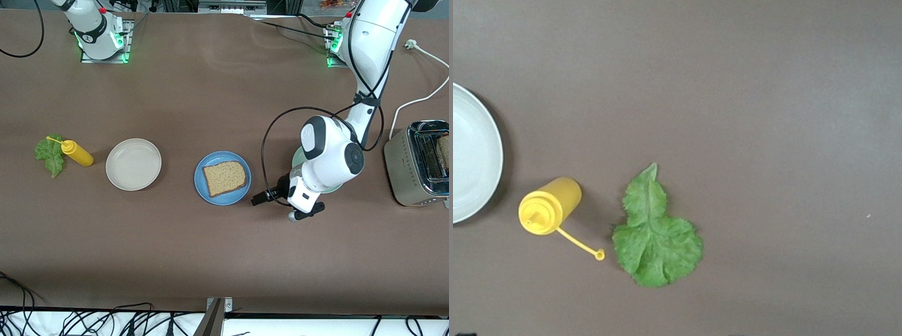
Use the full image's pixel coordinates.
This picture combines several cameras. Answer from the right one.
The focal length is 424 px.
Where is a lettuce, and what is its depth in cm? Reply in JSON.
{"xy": [656, 234], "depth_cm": 57.4}
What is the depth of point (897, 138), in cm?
55.7
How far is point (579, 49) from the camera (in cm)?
55.2
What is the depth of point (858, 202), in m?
0.57
